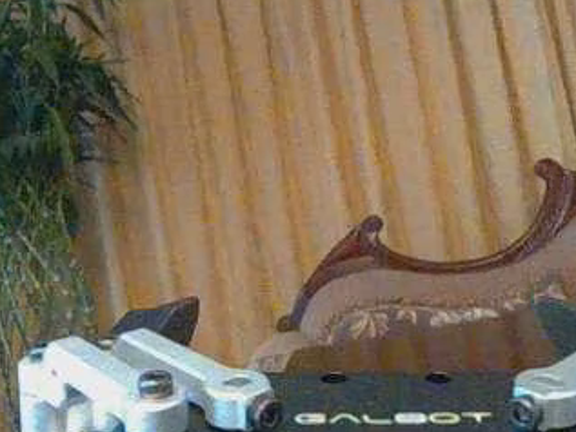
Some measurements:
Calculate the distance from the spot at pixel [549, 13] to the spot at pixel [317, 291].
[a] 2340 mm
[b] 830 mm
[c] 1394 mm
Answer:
[c] 1394 mm
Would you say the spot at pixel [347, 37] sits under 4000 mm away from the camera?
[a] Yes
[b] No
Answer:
[a] Yes
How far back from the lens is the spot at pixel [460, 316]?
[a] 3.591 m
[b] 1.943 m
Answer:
[b] 1.943 m
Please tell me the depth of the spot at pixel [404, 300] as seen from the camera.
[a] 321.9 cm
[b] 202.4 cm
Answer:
[b] 202.4 cm
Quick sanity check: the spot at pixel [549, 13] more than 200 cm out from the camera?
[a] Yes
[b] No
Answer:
[a] Yes
